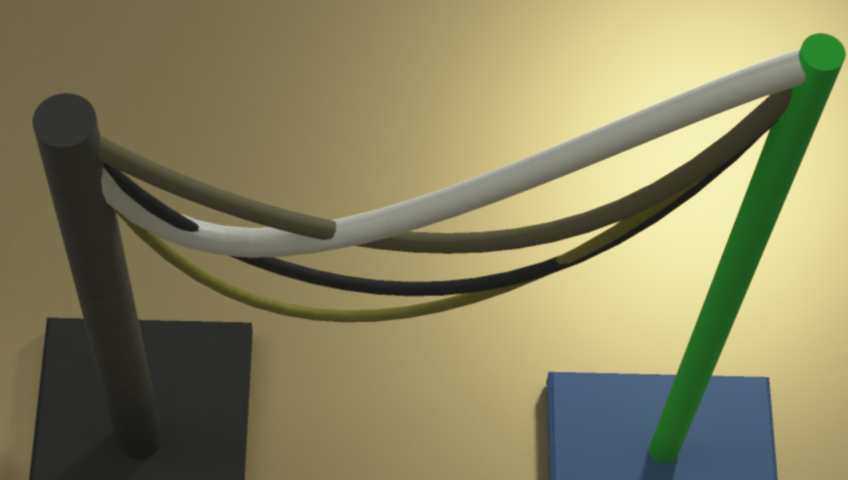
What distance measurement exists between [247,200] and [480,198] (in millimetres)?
81

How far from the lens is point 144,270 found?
0.907m

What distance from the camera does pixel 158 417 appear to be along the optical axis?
32.83 inches

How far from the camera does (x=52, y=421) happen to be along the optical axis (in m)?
0.853

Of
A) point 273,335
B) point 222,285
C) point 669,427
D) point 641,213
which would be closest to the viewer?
point 641,213

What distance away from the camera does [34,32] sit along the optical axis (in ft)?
3.172

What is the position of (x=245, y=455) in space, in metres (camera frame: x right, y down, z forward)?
(-0.079, 0.096, 0.858)

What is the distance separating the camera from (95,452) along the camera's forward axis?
2.778ft

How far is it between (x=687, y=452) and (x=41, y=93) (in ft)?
1.181

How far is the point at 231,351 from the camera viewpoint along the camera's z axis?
34.34 inches

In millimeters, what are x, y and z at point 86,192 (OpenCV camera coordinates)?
(-112, -16, 639)

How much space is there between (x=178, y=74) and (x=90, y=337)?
0.245m

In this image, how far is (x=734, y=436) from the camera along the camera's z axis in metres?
0.863

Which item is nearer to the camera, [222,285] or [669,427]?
[222,285]

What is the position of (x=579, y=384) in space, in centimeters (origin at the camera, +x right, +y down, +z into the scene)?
(7.0, 6.5, 87.2)

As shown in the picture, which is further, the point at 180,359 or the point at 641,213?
the point at 180,359

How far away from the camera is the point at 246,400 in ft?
2.831

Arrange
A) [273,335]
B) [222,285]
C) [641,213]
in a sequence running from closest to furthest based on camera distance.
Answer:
1. [641,213]
2. [222,285]
3. [273,335]

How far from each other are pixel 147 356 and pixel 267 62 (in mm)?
176

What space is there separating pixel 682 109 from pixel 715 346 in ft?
0.556

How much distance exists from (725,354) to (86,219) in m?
0.358

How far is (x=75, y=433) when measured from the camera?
85.1cm
